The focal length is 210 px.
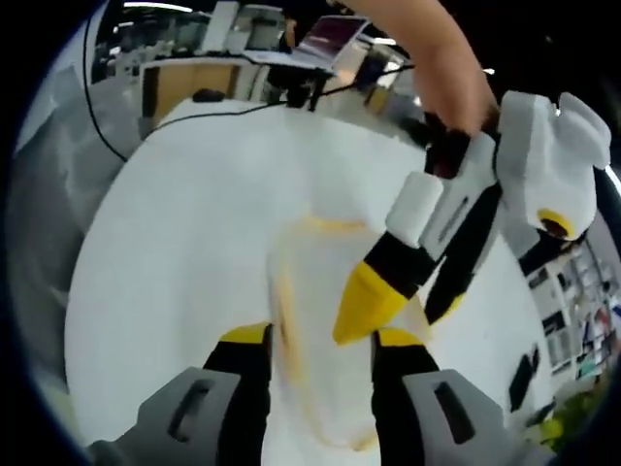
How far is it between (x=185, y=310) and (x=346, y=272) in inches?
7.09

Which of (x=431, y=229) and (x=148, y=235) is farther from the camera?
(x=148, y=235)

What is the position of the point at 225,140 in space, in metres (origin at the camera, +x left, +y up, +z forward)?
(0.175, 0.179, 0.328)

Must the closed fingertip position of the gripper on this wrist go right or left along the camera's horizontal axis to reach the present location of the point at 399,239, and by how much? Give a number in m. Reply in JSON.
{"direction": "right", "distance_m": 0.022}

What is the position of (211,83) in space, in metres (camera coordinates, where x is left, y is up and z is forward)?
(0.862, 1.216, 1.141)

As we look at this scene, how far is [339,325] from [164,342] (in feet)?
0.508

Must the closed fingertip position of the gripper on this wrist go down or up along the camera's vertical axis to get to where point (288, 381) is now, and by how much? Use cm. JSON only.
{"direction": "down", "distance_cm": 7.1}

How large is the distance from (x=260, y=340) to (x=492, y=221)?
153 mm

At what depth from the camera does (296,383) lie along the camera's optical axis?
0.480 ft

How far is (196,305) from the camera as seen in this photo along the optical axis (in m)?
0.158

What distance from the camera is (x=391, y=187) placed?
1.357ft

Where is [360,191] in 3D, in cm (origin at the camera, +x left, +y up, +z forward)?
(-7.4, 8.0, 35.9)

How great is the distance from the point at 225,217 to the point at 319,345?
175 millimetres

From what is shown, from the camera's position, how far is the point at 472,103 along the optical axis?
2.61 inches

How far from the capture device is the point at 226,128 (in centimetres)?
35.6

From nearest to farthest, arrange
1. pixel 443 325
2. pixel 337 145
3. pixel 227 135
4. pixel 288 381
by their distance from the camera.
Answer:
pixel 288 381, pixel 443 325, pixel 227 135, pixel 337 145

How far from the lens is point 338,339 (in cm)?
9.8

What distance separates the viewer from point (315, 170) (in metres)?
0.351

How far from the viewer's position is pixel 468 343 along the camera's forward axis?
0.228 meters

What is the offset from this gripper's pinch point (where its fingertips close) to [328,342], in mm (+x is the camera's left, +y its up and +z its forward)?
(2, -47, 53)

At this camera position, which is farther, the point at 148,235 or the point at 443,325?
the point at 443,325

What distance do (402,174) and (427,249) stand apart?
47.7 cm

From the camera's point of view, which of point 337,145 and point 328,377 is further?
point 337,145

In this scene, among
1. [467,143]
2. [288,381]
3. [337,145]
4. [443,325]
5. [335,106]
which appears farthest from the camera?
[335,106]

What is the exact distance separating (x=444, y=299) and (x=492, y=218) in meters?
0.071

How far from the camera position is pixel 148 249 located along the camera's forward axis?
0.167m

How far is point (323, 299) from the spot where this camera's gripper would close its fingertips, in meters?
0.082
